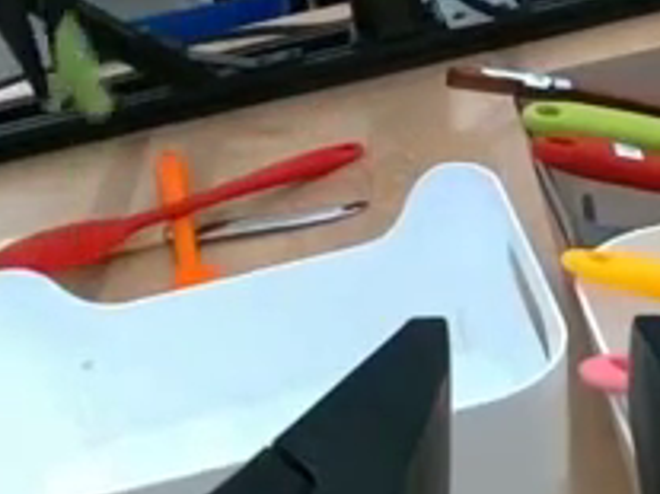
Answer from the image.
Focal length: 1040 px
The spot at pixel (460, 291) is at a depth of 385 mm.
From where the picture was taken, the spot at pixel (14, 297) is about 382 mm away.
Judging by eye, the spot at pixel (358, 282) is 386 mm from the camera.
